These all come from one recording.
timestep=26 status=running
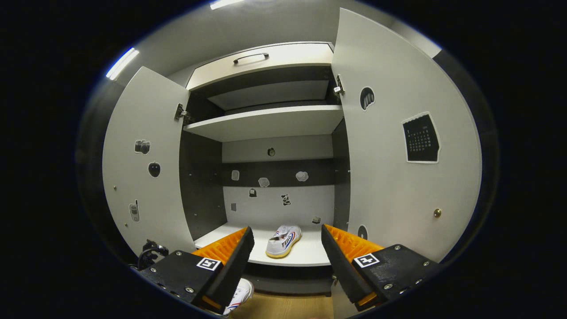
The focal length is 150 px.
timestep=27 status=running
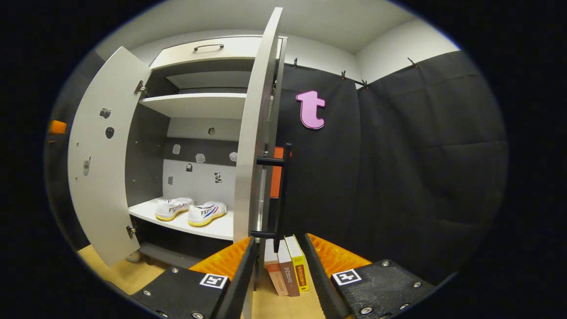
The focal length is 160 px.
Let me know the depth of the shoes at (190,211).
39.3 cm
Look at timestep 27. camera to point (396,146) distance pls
68.3 cm
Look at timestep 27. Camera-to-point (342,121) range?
91.0 cm
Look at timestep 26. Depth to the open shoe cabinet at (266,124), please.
40.0 cm
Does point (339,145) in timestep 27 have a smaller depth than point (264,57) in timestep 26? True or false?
false
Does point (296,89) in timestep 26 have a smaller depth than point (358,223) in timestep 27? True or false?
true
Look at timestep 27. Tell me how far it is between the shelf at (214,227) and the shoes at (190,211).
9.7 cm
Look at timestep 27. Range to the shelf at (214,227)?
42.1 cm
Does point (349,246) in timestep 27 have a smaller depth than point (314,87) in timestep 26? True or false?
false
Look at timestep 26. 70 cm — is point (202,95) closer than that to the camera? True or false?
true
